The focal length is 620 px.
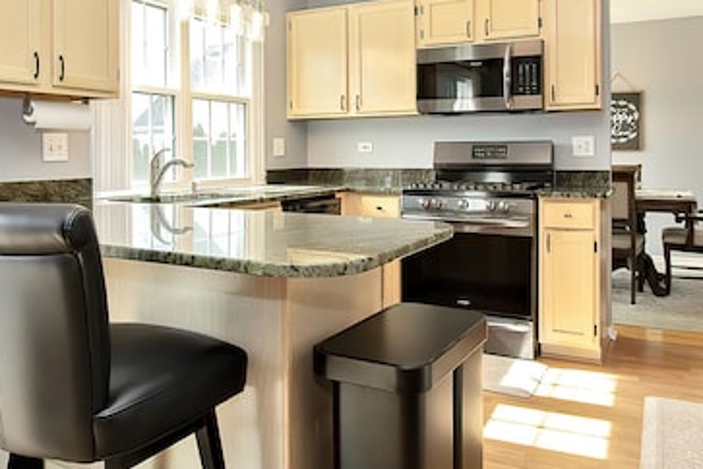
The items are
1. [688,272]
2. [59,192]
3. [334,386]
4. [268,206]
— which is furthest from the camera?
[688,272]

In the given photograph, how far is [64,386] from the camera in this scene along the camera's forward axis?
3.69 feet

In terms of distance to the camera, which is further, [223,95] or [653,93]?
[653,93]

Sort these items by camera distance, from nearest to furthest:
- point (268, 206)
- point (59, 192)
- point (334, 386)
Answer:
point (334, 386), point (59, 192), point (268, 206)

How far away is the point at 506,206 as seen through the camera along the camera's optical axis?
3720 millimetres

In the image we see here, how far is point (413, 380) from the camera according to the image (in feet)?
4.64

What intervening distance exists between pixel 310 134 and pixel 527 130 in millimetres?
1728

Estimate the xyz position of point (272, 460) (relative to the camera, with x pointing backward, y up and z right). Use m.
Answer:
(-1.60, -0.55, -0.20)

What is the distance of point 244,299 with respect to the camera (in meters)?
1.56

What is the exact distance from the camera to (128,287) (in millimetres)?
1773

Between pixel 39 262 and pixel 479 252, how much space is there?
306 centimetres

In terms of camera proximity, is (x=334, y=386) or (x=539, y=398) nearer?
(x=334, y=386)

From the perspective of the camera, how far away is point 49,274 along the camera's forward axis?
1.07m

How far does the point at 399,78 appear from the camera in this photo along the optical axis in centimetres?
425

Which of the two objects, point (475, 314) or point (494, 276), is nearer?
point (475, 314)

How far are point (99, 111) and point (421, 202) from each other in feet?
6.54

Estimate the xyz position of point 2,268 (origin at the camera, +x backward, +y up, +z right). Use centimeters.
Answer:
(-111, -6, -63)

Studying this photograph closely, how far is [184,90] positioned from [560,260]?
2.45 meters

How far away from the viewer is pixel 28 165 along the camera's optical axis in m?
2.72

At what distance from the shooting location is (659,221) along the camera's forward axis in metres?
6.99

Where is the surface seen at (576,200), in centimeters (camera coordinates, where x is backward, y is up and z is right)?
(-364, 21, 128)

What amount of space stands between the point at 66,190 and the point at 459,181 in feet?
8.57

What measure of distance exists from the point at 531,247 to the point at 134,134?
2.37 meters
